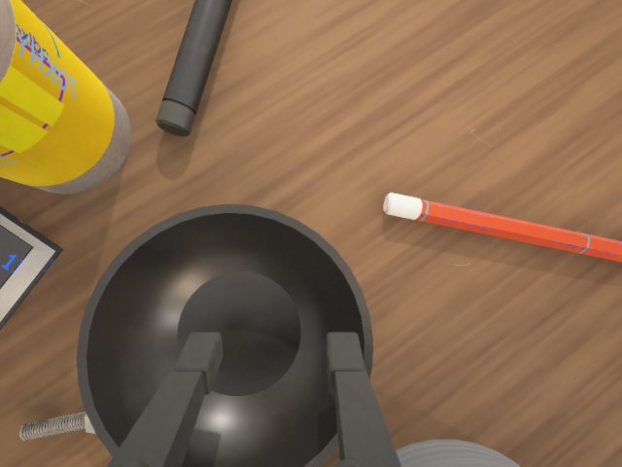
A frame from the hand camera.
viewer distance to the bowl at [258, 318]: 5.5 inches
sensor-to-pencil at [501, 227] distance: 5.8 inches
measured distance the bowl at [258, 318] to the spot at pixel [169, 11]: 5.4 inches
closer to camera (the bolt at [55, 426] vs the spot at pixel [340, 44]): the bolt at [55, 426]
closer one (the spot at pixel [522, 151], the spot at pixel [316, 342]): the spot at pixel [316, 342]
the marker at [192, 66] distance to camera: 5.4 inches
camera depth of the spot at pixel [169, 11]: 6.0 inches
